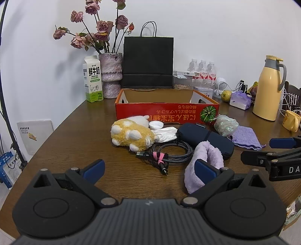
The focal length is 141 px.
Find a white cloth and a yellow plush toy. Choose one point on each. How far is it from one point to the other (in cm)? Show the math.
White cloth: at (167, 135), depth ≈ 32.9 cm
Yellow plush toy: at (131, 135), depth ≈ 27.1 cm
Gap in the image plane ≈ 7.7 cm
Depth gap = 32.9 − 27.1 = 5.8 cm
Total distance = √(gap in the image plane² + depth gap²) = √(7.7² + 5.8²) = 9.6 cm
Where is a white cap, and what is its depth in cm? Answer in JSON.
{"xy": [155, 125], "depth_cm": 38.9}
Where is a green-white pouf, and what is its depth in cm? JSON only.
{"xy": [225, 124], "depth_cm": 33.9}
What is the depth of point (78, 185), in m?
0.068
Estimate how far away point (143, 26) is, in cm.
64.0
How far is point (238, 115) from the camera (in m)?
0.530
